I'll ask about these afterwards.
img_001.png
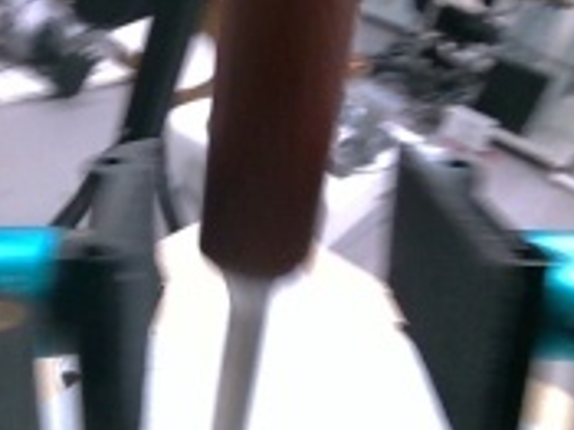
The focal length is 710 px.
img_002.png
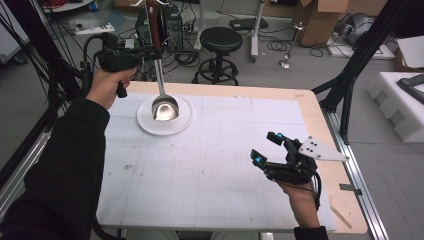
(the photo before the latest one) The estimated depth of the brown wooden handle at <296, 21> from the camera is 76 mm.
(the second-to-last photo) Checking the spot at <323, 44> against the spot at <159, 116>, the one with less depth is the spot at <323, 44>.
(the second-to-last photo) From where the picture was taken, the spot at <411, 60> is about 3795 mm away.
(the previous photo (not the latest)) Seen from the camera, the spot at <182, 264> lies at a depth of 649 mm.
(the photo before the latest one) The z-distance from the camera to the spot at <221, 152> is 85 mm.
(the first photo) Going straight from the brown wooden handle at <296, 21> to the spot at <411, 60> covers 3857 mm.
